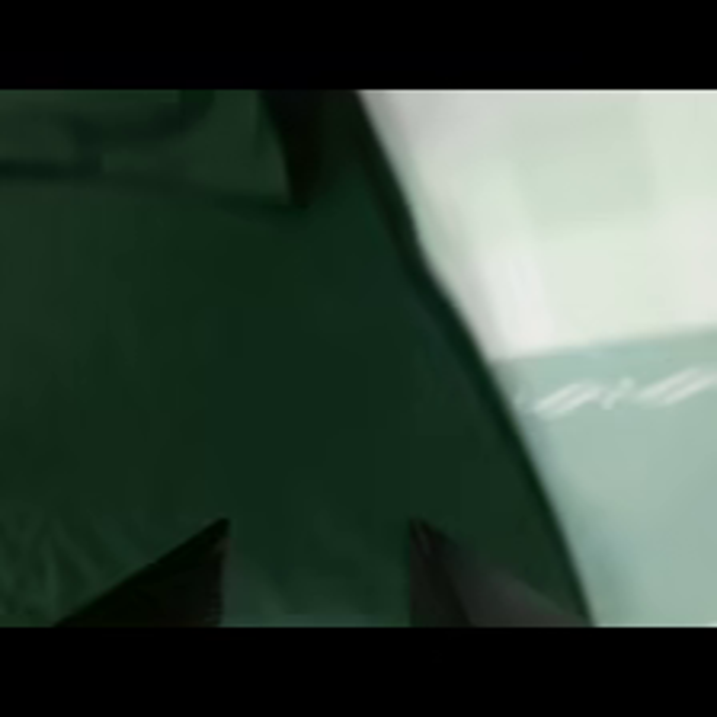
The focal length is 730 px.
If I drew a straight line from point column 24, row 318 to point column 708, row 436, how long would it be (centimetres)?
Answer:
32.3 centimetres
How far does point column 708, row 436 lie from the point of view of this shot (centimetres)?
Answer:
25.0 centimetres
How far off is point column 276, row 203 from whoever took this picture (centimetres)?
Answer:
31.1 centimetres
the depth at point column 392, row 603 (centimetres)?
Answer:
33.5 centimetres
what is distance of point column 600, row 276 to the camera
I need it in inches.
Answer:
10.1 inches
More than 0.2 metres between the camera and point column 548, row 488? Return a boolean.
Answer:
True
